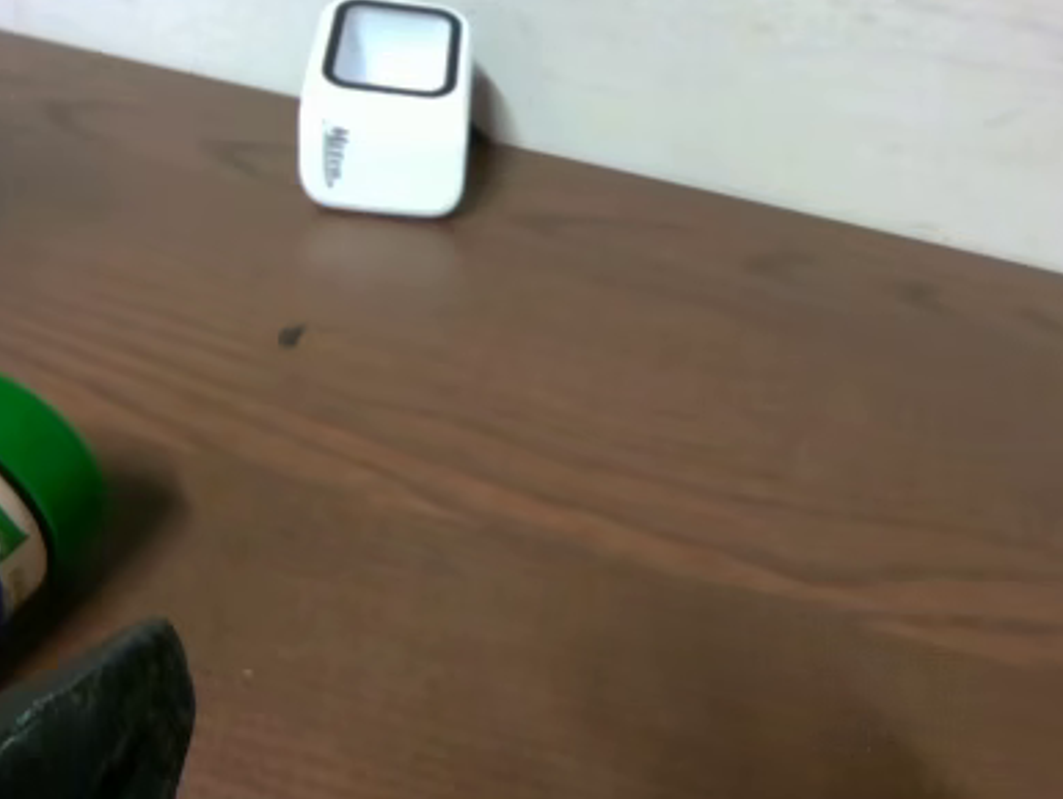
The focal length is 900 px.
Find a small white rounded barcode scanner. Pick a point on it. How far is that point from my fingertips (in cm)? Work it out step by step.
Where the fingertips would meet: at (620, 696), depth ≈ 9.5 cm
Small white rounded barcode scanner: at (389, 67), depth ≈ 49.3 cm
Forward = object depth − fingertip depth = 49.3 − 9.5 = 39.8 cm
Right of the fingertips ≈ -12.9 cm
Down from the fingertips ≈ -20.1 cm
Distance = √(forward² + right² + down²) = √(39.8² + (-12.9)² + (-20.1)²) = 46.4 cm
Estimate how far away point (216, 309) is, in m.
0.40
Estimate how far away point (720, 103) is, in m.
0.56
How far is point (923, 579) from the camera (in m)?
0.33
